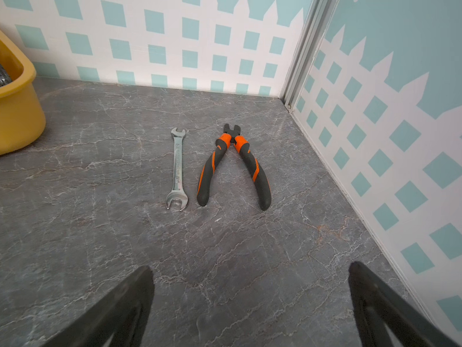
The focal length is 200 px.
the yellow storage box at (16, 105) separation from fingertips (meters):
0.28
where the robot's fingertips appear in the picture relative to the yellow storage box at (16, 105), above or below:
below
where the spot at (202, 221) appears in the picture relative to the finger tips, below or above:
above
